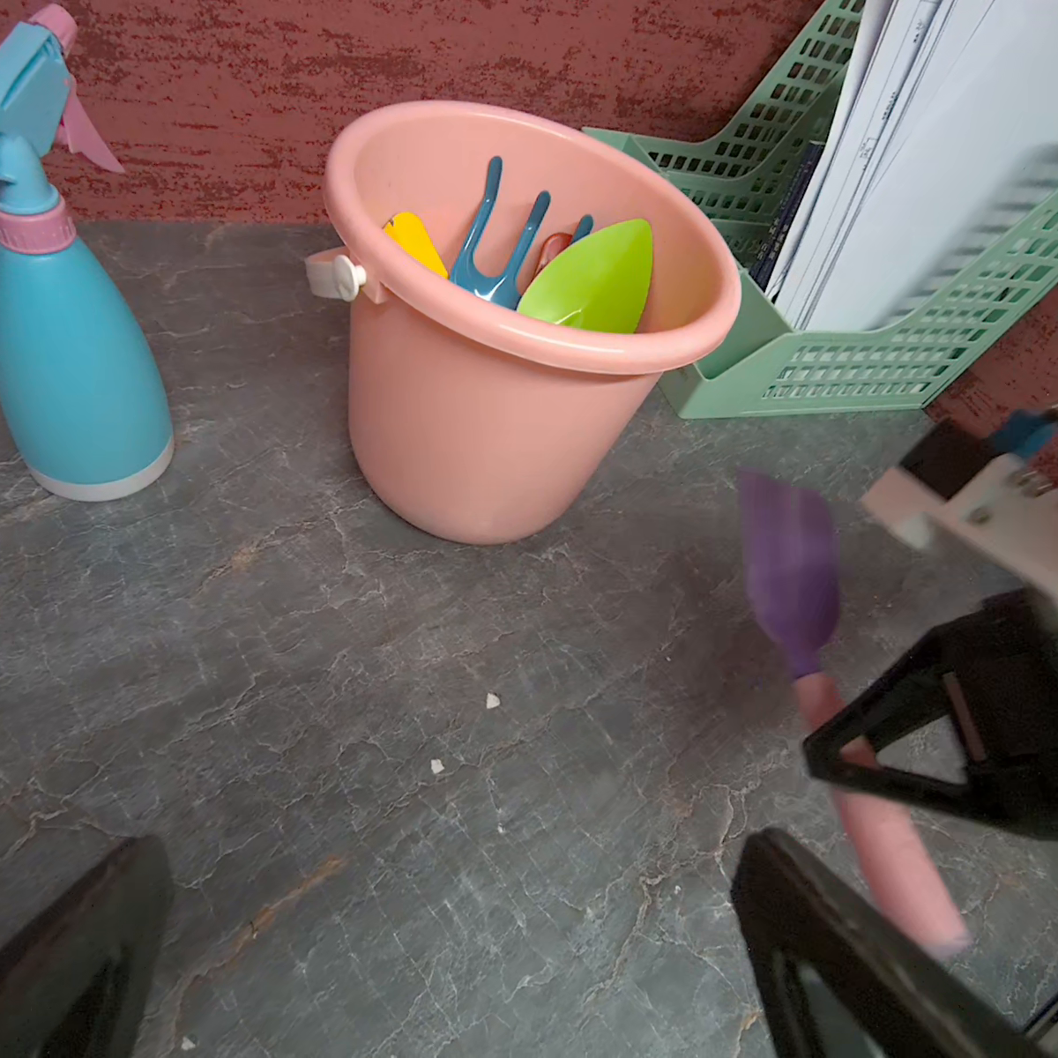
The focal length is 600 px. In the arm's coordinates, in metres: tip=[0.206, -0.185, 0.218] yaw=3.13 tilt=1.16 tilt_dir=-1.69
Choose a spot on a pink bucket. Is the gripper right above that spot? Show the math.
Pink bucket: pixel (491, 402)
Where the gripper would land: (337, 969)
Offset right in the picture ≈ 0.038 m
Offset up in the picture ≈ 0.198 m
Picture right, in the arm's axes = (cos(yaw), sin(yaw)) = (cos(3.13), sin(3.13)) = (-1.000, 0.012)
Picture up, in the arm's axes = (-sin(yaw), cos(yaw)) = (-0.012, -1.000)
Move = offset right × picture right + offset up × picture up = 0.038 × (-1.000, 0.012) + 0.198 × (-0.012, -1.000) = (-0.040, -0.198) m
Goal = tip + move = (0.206, -0.185) + (-0.040, -0.198) = (0.166, -0.383) m
Distance to move = √((-0.040)² + (-0.198)²) = 0.202 m
Lined up (within 0.02 m)? 0.202 ≥ 0.02, so no
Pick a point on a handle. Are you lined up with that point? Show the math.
Handle: pixel (909, 890)
Where the gripper would land: (337, 969)
Offset right in the picture ≈ 0.209 m
Offset up in the picture ≈ 0.018 m
Picture right, in the arm's axes = (cos(yaw), sin(yaw)) = (cos(3.13), sin(3.13)) = (-1.000, 0.012)
Picture up, in the arm's axes = (-sin(yaw), cos(yaw)) = (-0.012, -1.000)
Move = offset right × picture right + offset up × picture up = 0.209 × (-1.000, 0.012) + 0.018 × (-0.012, -1.000) = (-0.209, -0.015) m
Goal = tip + move = (0.206, -0.185) + (-0.209, -0.015) = (-0.003, -0.200) m
Distance to move = √((-0.209)² + (-0.015)²) = 0.210 m
Lined up (within 0.02 m)? 0.210 ≥ 0.02, so no
